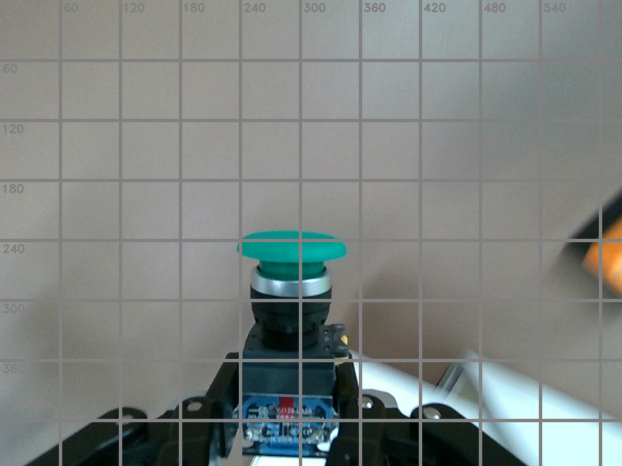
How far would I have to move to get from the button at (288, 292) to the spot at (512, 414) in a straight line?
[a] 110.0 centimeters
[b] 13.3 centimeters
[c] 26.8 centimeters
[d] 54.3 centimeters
[c]
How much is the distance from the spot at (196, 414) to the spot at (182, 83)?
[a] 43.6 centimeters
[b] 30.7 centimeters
[b]
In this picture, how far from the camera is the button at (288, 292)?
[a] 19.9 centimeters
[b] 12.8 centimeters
[b]
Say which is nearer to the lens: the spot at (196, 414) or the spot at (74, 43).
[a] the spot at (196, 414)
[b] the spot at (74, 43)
[a]
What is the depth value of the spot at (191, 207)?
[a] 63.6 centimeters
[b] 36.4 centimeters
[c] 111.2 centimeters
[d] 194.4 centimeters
[b]
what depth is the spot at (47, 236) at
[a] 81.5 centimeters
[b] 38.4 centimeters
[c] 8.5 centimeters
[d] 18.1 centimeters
[b]
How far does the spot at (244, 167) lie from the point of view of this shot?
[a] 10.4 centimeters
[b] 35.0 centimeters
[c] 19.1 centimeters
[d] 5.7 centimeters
[b]
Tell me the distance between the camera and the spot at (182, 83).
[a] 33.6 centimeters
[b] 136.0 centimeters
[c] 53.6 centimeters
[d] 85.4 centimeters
[a]
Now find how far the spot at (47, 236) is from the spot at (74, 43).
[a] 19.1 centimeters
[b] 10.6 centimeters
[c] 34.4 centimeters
[a]
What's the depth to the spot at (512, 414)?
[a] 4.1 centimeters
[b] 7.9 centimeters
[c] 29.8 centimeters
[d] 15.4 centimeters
[c]
